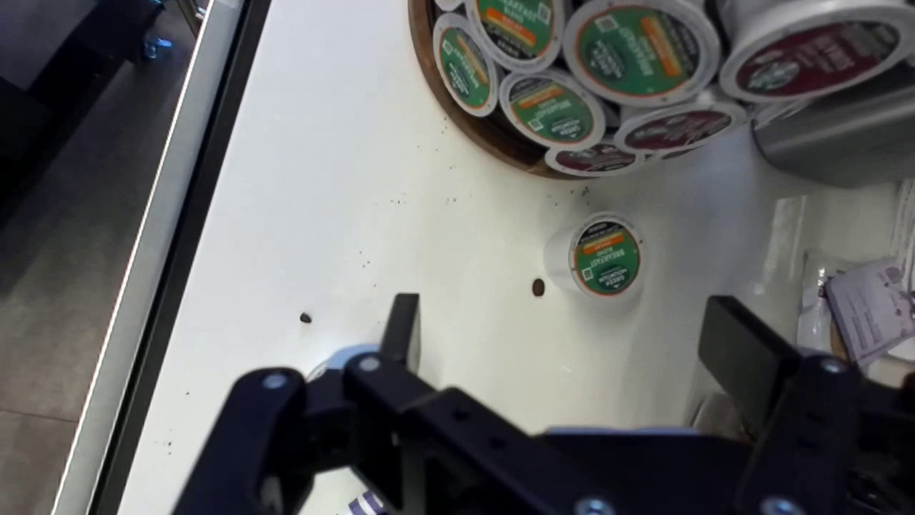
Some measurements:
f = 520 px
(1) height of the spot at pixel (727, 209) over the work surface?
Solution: 0.0 centimeters
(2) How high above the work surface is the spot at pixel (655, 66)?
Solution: 14.6 centimeters
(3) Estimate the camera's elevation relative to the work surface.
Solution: 29.5 centimeters
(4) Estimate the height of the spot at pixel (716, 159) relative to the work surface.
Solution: 0.0 centimeters
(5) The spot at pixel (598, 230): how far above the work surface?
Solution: 4.3 centimeters
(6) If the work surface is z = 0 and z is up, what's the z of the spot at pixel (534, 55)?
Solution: 11.4 centimeters
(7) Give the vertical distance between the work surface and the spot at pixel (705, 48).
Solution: 16.4 centimeters
